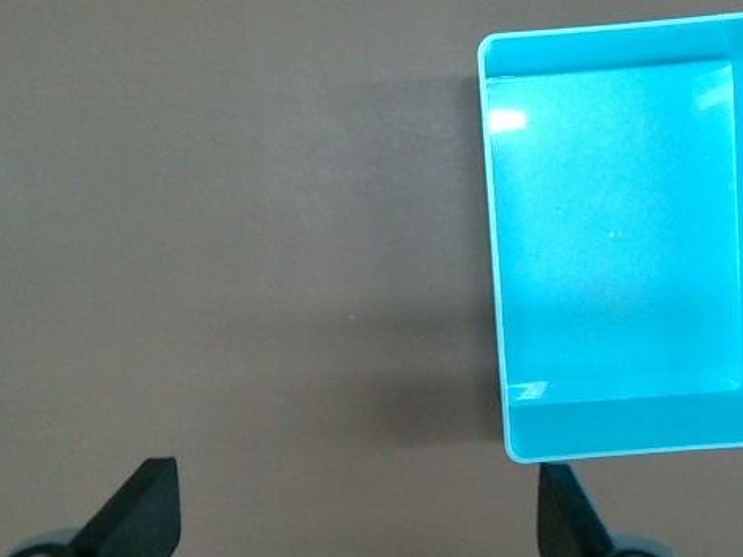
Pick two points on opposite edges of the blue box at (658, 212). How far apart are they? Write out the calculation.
Real size ≈ 31.8 cm
Edge pixels: (645, 23), (675, 449)
Apparent size = √((675 − 645)² + (449 − 23)²) = 427 px
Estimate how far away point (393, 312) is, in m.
0.559
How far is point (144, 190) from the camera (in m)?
0.556
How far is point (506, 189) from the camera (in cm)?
54.5
